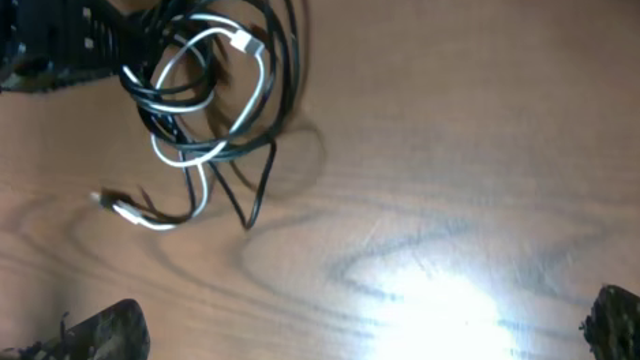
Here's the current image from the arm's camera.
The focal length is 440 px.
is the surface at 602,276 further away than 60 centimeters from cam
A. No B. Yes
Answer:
A
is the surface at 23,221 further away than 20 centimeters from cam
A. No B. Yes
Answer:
B
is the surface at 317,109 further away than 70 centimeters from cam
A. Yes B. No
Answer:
B
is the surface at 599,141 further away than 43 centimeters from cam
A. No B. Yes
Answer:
A
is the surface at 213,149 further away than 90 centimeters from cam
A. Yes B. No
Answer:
B
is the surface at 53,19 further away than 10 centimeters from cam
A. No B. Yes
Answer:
B
